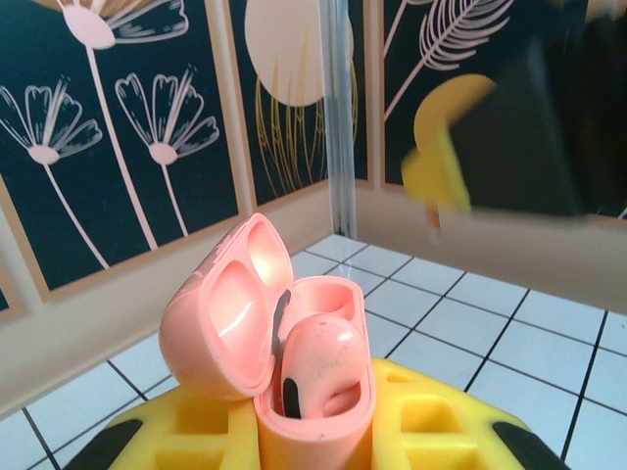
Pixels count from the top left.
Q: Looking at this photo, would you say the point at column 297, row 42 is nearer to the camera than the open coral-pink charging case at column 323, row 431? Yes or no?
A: No
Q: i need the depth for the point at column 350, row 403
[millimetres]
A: 66
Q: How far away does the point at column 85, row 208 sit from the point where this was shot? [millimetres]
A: 497
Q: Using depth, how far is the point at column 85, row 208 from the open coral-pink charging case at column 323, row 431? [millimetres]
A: 531
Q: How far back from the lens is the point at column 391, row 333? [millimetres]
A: 536
